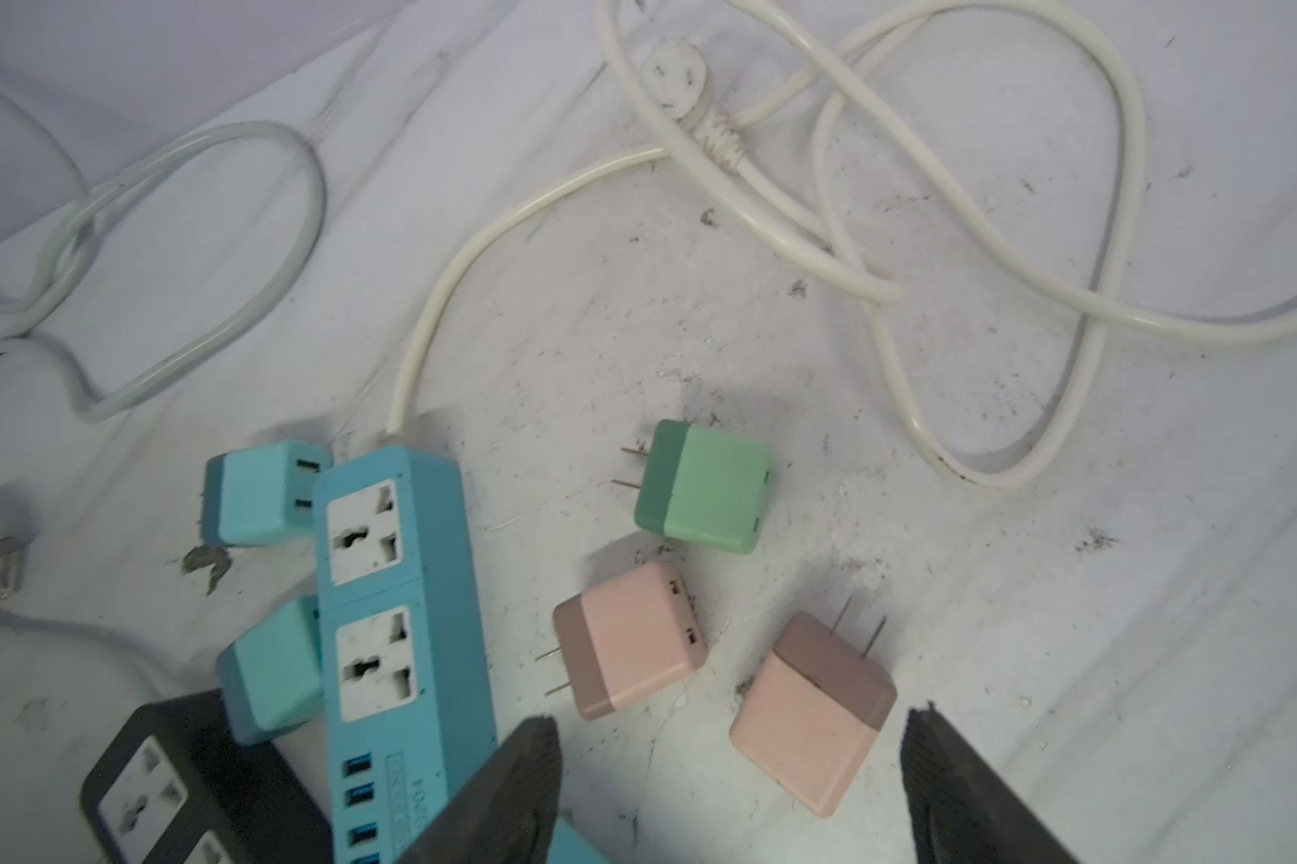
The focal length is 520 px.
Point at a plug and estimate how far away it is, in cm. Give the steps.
Pixel: (261, 480)
Endpoints: (265, 446), (265, 544)
Span in pixels = 544 − 446 = 98 px
Real span ≈ 4.3 cm
Depth = focal length × real span ÷ span in pixels = 520 × 4.3 ÷ 98 = 22.8 cm
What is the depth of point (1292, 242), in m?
0.192
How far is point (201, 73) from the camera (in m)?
0.334
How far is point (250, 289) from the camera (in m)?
0.300
